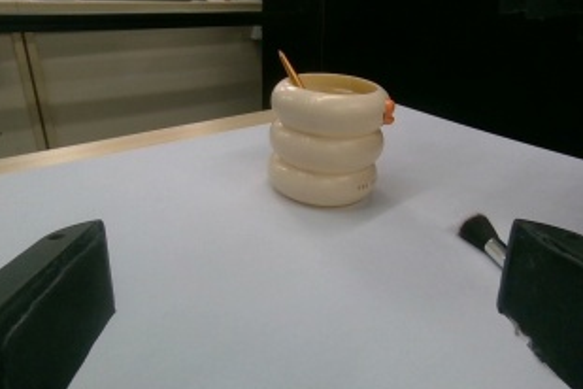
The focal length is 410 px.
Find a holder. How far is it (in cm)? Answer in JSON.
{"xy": [327, 138], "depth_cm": 33.2}
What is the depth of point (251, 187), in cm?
39.1
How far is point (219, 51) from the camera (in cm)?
178.6
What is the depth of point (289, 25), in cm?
143.6
